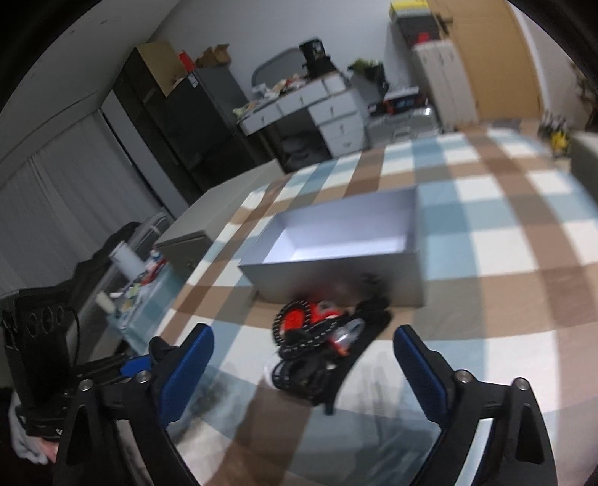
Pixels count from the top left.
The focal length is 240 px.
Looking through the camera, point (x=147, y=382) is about 0.06 m away.
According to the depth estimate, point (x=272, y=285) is 0.24 m from the camera.
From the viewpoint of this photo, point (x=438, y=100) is 1.11 m away.
